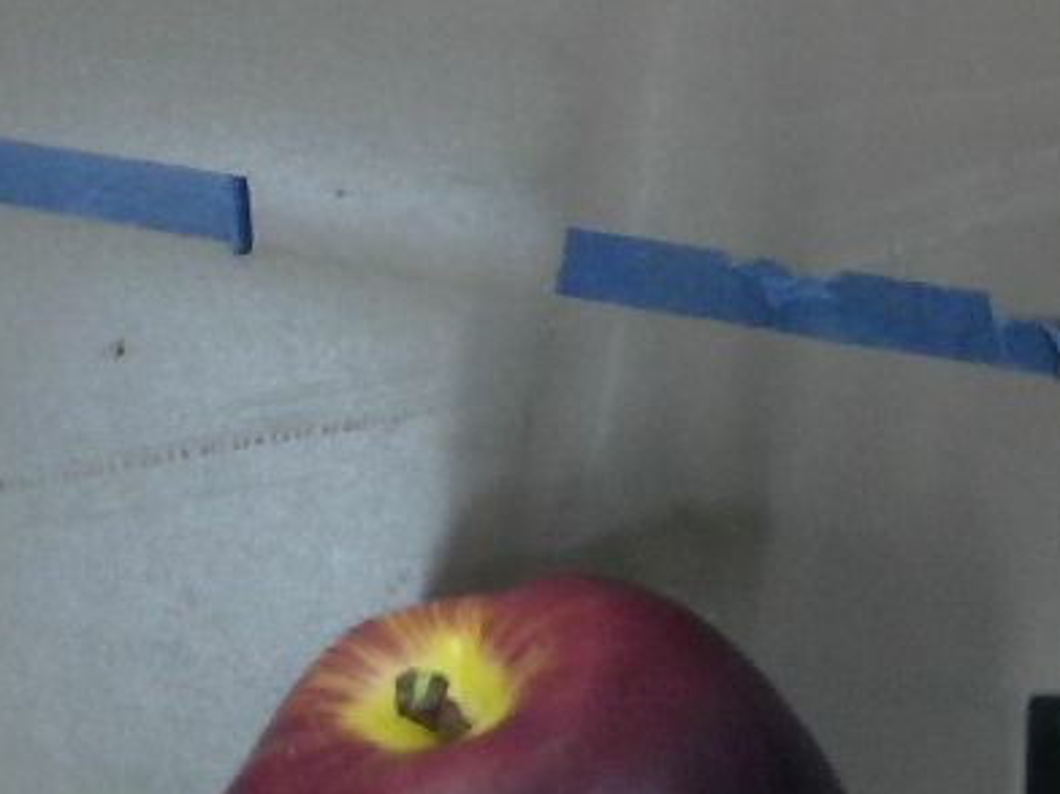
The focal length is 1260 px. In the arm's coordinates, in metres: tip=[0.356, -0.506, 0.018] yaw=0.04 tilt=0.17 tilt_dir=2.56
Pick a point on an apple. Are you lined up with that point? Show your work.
Apple: pixel (546, 751)
Spot straight below the gripper: (636, 732)
Offset right in the picture ≈ -0.007 m
Offset up in the picture ≈ 0.009 m
Picture right, in the arm's axes = (cos(yaw), sin(yaw)) = (cos(0.04), sin(0.04)) = (0.999, 0.040)
Picture up, in the arm's axes = (-sin(yaw), cos(yaw)) = (-0.040, 0.999)
Move = offset right × picture right + offset up × picture up = -0.007 × (0.999, 0.040) + 0.009 × (-0.040, 0.999) = (-0.007, 0.009) m
Target = tip + move = (0.356, -0.506) + (-0.007, 0.009) = (0.349, -0.497) m
Distance to move = √((-0.007)² + 0.009²) = 0.011 m
Lined up (within 0.02 m)? 0.011 < 0.02, so yes
